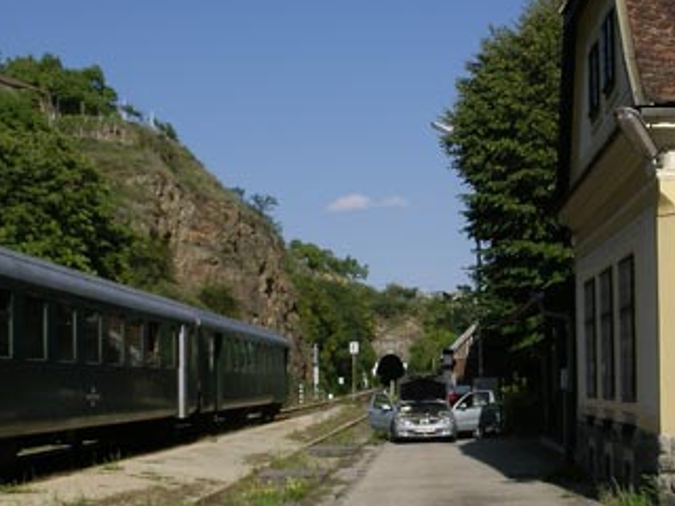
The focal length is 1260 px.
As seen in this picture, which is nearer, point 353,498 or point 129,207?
point 353,498

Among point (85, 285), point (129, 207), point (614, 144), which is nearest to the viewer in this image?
point (614, 144)

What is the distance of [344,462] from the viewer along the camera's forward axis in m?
24.4

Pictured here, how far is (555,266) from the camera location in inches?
1204

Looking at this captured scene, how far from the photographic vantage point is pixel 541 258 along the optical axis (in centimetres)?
3081

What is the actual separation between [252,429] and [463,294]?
308 inches

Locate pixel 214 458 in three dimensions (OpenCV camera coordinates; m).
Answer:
(-2.34, 3.92, 23.98)

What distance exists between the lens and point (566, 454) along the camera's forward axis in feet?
69.1

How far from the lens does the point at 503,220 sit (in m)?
31.4

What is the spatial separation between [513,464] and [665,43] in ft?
38.1

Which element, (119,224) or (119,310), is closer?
(119,310)

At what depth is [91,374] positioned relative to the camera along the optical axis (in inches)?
784

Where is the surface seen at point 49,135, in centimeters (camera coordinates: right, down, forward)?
(-1322, -535, 5960)

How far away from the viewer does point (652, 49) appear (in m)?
12.8

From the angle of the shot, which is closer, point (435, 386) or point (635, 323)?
point (635, 323)

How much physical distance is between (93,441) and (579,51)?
487 inches

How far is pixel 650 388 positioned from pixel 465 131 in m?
20.4

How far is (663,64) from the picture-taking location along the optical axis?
12.6 metres

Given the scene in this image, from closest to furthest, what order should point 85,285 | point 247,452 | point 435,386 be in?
1. point 85,285
2. point 247,452
3. point 435,386

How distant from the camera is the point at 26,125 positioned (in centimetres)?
6242

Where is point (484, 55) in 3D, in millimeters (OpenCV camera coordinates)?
(3994, -5352, 34278)

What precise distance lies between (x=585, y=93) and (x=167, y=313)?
11542 mm

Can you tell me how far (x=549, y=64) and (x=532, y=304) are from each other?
1025cm
